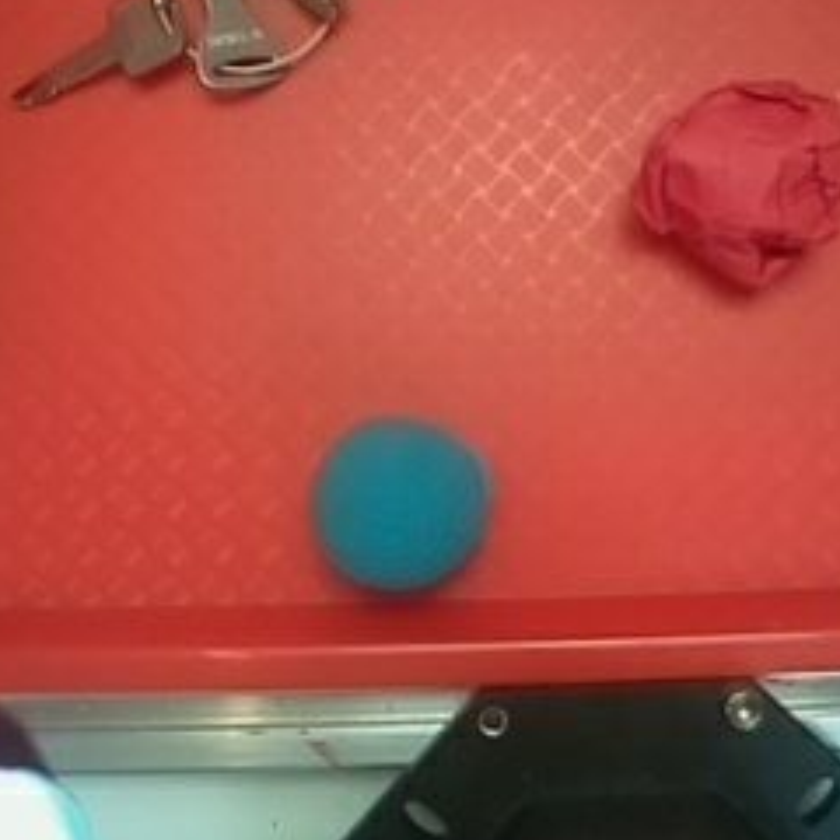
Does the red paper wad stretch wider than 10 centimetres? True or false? false
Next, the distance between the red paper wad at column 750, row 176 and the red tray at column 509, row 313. 7.1 centimetres
